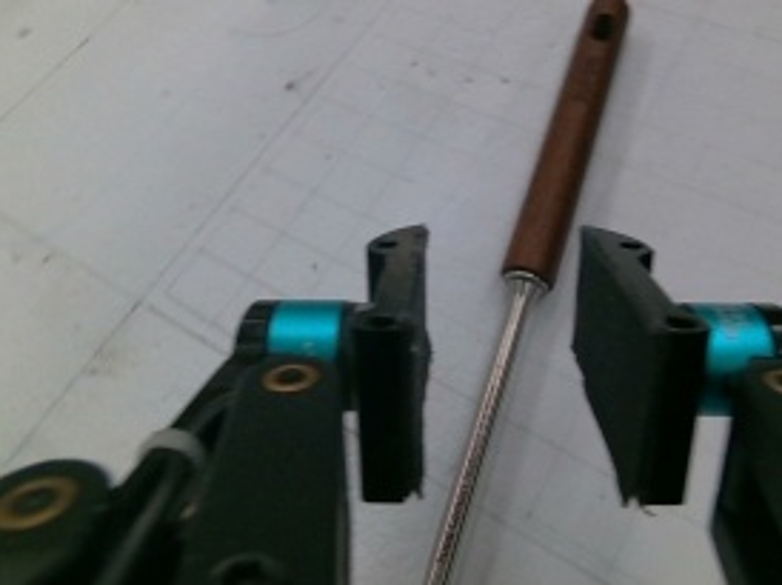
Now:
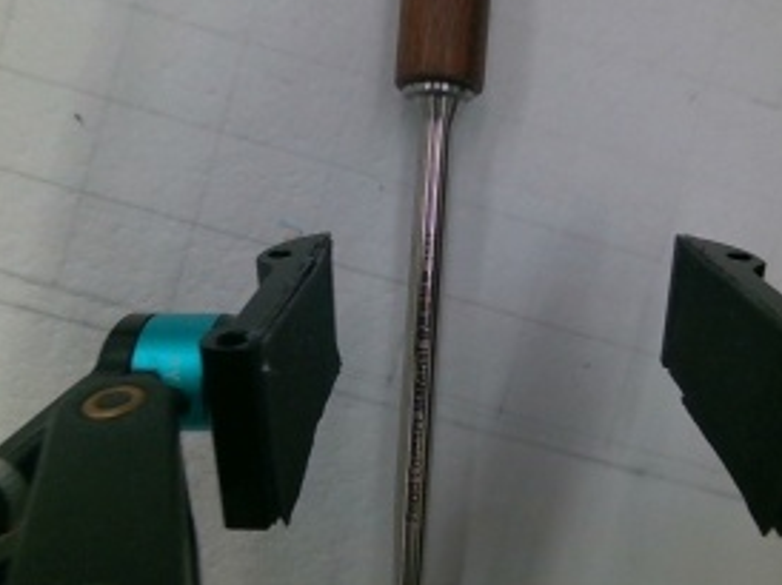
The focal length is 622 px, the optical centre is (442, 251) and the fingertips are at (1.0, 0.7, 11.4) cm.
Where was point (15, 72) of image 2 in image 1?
[291, 237]
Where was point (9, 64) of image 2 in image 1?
[290, 233]
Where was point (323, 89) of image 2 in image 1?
[458, 274]
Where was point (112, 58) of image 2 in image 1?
[344, 239]
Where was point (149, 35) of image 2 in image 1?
[368, 231]
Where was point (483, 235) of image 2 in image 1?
[541, 383]
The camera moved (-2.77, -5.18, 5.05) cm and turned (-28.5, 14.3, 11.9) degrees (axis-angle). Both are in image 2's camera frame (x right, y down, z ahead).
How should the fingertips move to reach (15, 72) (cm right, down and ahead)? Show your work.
In image 1: (291, 237)
Lens distortion: small
Without the rotation = (291, 237) rotated by (28.5, -14.3, -11.9) degrees = (35, -63)
Disparity in y = -63 - 72 = -135 px
Pixels from centre = -63 - 251 = -314 px
Depth = (focal length * move down - pixels from centre * move ahead) / disparity = (622 * (-5.18) - (-314) * 5.05) / (-135) = (-3221.96 - (-1585.7)) / (-135) = -1636.26 / (-135) = 12.1 cm
Right of the camera = (x - centre x) * depth / focal length = (15 - 442) * 12.1 / 622 = -8.3 cm
Down from the camera = (y - centre y) * depth / focal length = (72 - 251) * 12.1 / 622 = -3.5 cm
Offset = (right, down, depth) - fingertips = (-8.3, -3.5, 12.1) - (1.0, 0.7, 11.4) = (-9.3, -4.2, 0.7) cm
Is that point where the fingertips would close? no
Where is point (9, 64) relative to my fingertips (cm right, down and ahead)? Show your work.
In image 1: (290, 233)
Lens distortion: small
Without the rotation = (290, 233) rotated by (28.5, -14.3, -11.9) degrees = (32, -68)
Disparity in y = -68 - 64 = -132 px
Pixels from centre = -68 - 251 = -319 px
Depth = (focal length * move down - pixels from centre * move ahead) / disparity = (622 * (-5.18) - (-319) * 5.05) / (-132) = (-3221.96 - (-1610.95)) / (-132) = -1611.01 / (-132) = 12.2 cm
Right of the camera = (x - centre x) * depth / focal length = (9 - 442) * 12.2 / 622 = -8.5 cm
Down from the camera = (y - centre y) * depth / focal length = (64 - 251) * 12.2 / 622 = -3.7 cm
Offset = (right, down, depth) - fingertips = (-8.5, -3.7, 12.2) - (1.0, 0.7, 11.4) = (-9.5, -4.4, 0.8) cm
Is that point where the fingertips would close? no
